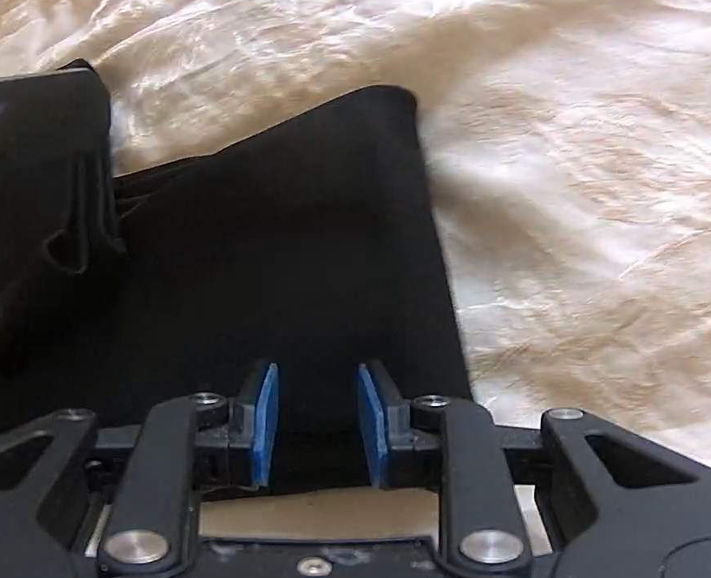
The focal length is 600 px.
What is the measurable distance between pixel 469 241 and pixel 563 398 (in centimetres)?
6.3

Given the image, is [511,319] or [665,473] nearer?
[665,473]

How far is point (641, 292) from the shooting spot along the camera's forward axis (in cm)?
17.8

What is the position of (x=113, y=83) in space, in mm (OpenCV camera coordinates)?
(-126, -106, 286)

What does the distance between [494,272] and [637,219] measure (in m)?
0.053

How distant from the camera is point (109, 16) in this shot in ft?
1.015

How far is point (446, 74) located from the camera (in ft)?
0.740

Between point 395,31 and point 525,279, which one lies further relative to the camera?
point 395,31

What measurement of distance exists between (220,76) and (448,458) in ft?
0.754

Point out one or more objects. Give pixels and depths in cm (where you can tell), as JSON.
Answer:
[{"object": "black pants", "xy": [269, 279]}, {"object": "cream bedspread", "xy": [585, 3], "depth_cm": 21.3}]

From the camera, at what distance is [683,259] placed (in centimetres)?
17.6

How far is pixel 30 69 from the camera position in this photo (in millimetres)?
317

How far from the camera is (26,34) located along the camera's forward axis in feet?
1.112

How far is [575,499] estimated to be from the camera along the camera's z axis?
0.073 meters

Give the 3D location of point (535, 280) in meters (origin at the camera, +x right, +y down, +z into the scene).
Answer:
(0.059, -0.002, 0.194)

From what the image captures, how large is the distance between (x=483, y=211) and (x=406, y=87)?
0.199 feet

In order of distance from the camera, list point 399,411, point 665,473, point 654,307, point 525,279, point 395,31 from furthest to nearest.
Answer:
point 395,31, point 525,279, point 654,307, point 399,411, point 665,473

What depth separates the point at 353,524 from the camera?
181mm
